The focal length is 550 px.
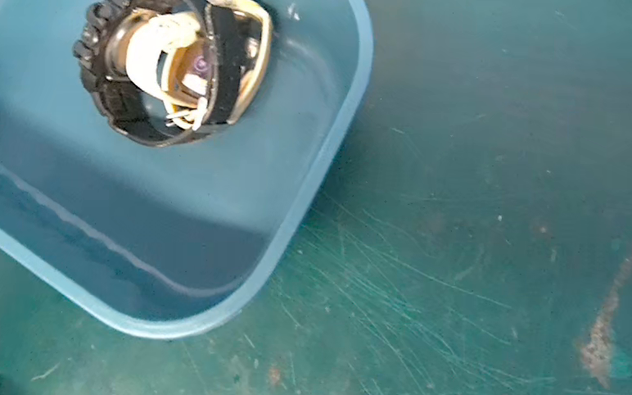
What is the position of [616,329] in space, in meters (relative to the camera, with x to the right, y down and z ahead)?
(0.126, 0.051, 0.265)

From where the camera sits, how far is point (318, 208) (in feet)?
0.911

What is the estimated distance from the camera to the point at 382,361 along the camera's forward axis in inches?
10.31

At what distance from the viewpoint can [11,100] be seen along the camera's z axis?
0.290m

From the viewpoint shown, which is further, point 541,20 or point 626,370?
point 541,20

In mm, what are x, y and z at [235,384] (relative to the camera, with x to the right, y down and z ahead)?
(-39, 79, 260)

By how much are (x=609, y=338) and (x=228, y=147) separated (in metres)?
0.188

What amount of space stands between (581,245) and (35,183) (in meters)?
0.271

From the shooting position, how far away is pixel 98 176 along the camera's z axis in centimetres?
28.0

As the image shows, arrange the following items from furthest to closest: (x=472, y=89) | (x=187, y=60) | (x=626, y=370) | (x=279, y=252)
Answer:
(x=472, y=89)
(x=626, y=370)
(x=187, y=60)
(x=279, y=252)

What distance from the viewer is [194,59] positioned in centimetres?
24.0

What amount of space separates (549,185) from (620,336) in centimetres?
6.5

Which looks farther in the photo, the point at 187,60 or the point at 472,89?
the point at 472,89

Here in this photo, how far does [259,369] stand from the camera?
26.2 centimetres

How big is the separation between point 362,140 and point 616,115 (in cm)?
12.0

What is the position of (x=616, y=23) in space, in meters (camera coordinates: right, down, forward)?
(0.149, -0.084, 0.298)

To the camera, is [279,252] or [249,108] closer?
[279,252]

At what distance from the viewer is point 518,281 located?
27.0 centimetres

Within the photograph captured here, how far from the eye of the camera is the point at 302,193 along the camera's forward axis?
21.4 centimetres

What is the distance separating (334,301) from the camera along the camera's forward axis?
0.879 feet

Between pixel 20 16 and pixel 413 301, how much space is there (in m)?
0.266

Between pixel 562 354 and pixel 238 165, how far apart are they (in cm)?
16.4

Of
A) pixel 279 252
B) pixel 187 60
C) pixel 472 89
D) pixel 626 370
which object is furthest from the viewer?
pixel 472 89
